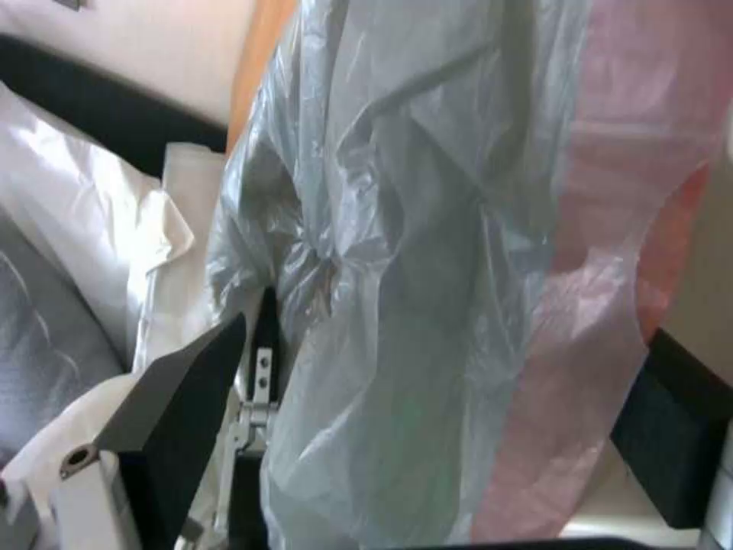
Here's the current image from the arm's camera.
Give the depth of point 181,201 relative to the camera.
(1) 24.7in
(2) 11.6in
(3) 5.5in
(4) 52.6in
1
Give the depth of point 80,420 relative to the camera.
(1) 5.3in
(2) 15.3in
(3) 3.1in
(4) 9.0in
2
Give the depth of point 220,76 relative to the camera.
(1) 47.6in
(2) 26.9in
2
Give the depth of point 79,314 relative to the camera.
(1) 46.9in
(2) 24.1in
2
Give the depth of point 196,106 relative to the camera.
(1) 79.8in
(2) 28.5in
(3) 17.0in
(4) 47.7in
2
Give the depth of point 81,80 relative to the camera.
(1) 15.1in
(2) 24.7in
2
